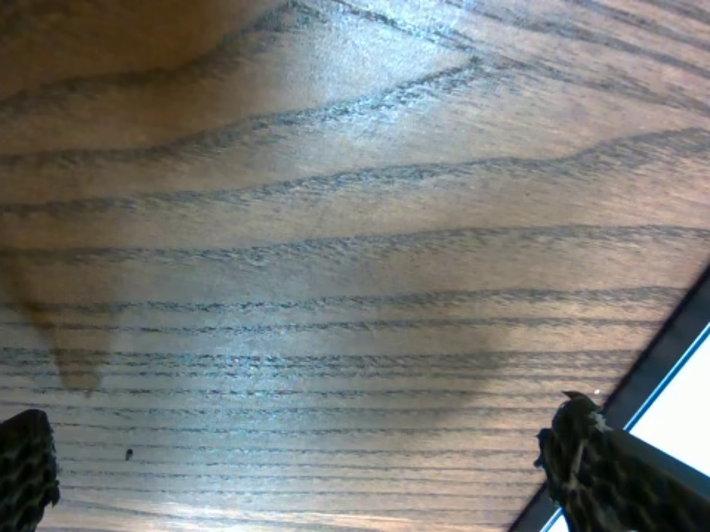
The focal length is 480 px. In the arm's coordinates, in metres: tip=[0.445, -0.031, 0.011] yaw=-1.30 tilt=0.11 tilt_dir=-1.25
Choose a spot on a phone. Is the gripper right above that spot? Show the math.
Phone: at (682, 399)
Going straight down, the gripper lands at: (275, 379)
Gap right in the image ≈ 0.106 m
Gap up in the image ≈ -0.012 m
Image right, in the arm's axes = (cos(yaw), sin(yaw)) = (cos(-1.30), sin(-1.30)) = (0.267, -0.964)
Image up, in the arm's axes = (-sin(yaw), cos(yaw)) = (0.964, 0.267)
Move = gap right × image right + gap up × image up = 0.106 × (0.267, -0.964) + (-0.012) × (0.964, 0.267) = (0.017, -0.105) m
New position = tip + move = (0.445, -0.031) + (0.017, -0.105) = (0.462, -0.136) m
Distance to move = √(0.017² + (-0.105)²) = 0.106 m
Lined up (within 0.02 m)? 0.106 ≥ 0.02, so no
